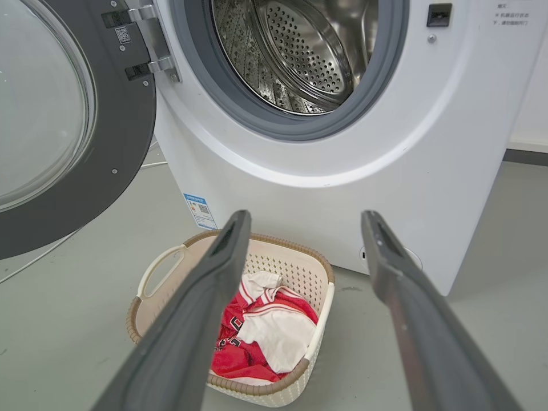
1. Tell me the distance from the camera to the steel drum at (302, 51). Use cm.
Approximately 73.6 cm.
2. Tell me the distance from the camera to the metal hinge at (148, 39). Use cm.
Approximately 45.5 cm.
3. Tell me the distance from the camera to point (47, 194). Use cm.
Approximately 45.4 cm.
4. Tell me the distance from the camera to point (89, 202). Use cm.
Approximately 49.9 cm.
